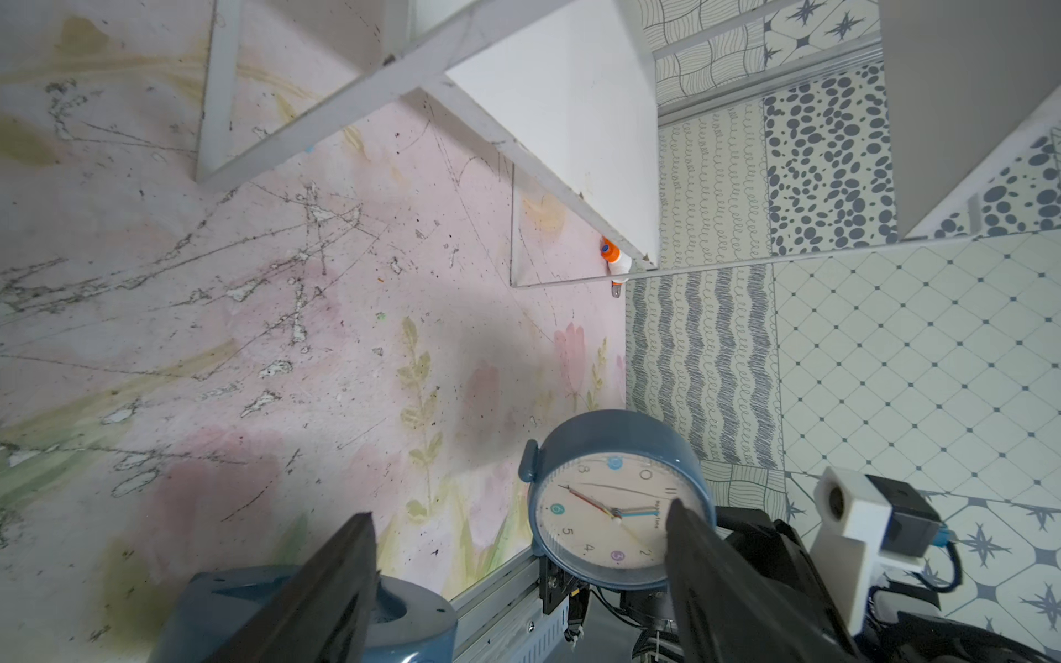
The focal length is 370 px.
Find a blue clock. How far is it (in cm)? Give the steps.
Location: (609, 471)
Edges: (598, 410), (639, 590)
Size in pixels = sqrt((639 - 598)^2 + (590 - 410)^2) = 185 px
Actual size ≈ 13.0 cm
Depth = focal length * actual size / size in pixels = 370 * 13.0 / 185 = 26.0 cm
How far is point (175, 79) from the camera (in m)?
0.186
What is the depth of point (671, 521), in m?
0.099
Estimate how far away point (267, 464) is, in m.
0.214
